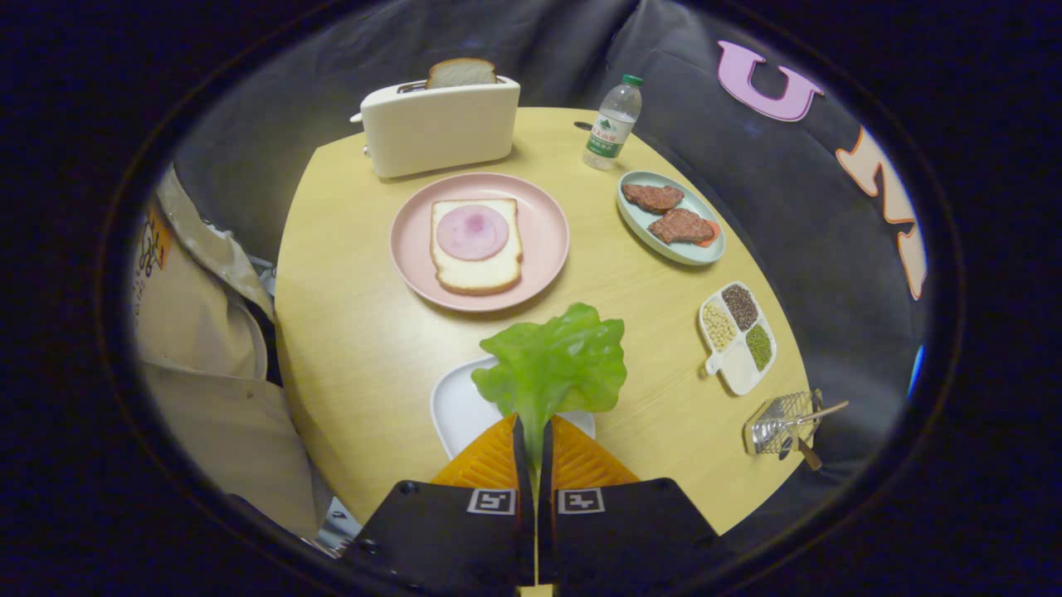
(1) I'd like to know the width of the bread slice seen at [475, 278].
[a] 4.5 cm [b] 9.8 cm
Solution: [b] 9.8 cm
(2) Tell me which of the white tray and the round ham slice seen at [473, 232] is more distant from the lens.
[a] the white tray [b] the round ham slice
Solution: [b] the round ham slice
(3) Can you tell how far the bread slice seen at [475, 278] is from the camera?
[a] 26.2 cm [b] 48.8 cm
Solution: [a] 26.2 cm
